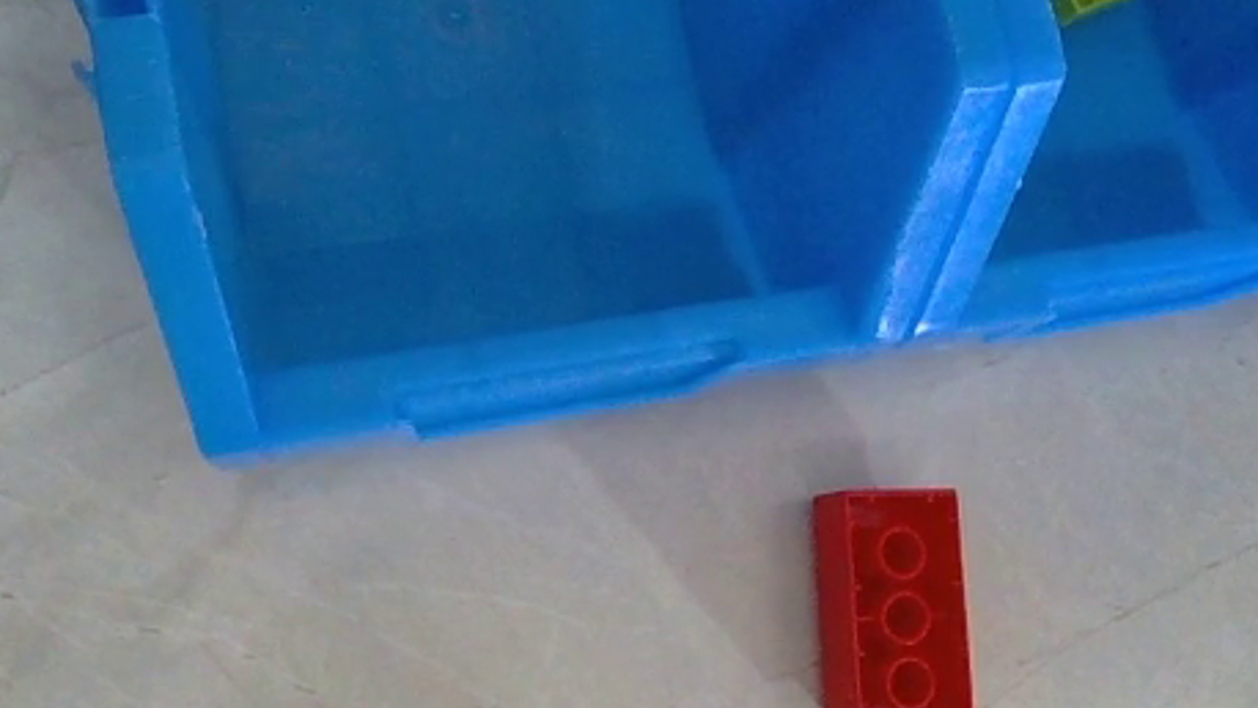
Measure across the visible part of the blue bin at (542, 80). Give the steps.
Physical size ≈ 16.2 cm
Edges: (102, 109), (1043, 2)
Size in pixels = √((1043 - 102)² + (109 - 2)²) = 947 px
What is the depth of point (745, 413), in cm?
29.0
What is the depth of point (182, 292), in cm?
17.9
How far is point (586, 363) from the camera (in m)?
0.226
